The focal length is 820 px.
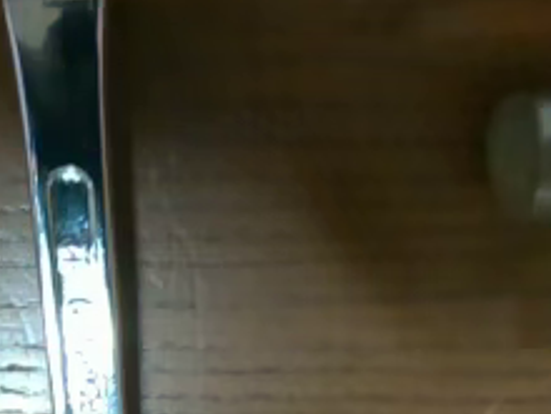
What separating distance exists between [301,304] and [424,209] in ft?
0.071

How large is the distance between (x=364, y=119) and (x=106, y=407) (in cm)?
5.3

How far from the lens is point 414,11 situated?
11.1cm

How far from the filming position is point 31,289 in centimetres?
11.3

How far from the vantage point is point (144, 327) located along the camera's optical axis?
0.117m

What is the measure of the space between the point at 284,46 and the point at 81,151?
31mm

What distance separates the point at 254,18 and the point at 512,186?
39mm

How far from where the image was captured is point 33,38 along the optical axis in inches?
3.63

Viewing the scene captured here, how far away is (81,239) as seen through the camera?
0.099 meters

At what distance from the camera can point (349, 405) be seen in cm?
12.5

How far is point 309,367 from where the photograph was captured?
0.123 m

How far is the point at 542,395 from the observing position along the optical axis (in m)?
0.130

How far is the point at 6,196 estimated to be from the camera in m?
0.109

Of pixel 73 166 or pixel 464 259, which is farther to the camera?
pixel 464 259

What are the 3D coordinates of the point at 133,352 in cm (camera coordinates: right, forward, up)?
(-2.1, 11.8, -2.1)

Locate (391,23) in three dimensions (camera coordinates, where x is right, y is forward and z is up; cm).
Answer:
(1.5, 11.1, 2.4)

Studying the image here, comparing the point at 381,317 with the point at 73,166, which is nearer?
the point at 73,166

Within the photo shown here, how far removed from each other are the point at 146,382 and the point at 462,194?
5.2cm

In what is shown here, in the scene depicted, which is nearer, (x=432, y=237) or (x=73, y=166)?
(x=73, y=166)

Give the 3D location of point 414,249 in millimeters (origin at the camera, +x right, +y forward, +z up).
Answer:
(19, 120, -6)

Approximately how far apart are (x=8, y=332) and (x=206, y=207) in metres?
0.034
